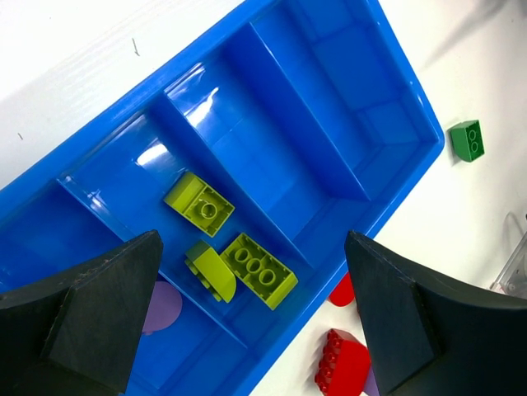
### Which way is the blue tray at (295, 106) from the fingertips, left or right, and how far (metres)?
0.031 m right

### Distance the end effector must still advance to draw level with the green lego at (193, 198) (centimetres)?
about 8.4 cm

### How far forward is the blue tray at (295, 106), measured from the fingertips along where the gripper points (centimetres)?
about 14.5 cm

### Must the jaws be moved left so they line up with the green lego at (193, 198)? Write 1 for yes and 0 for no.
1

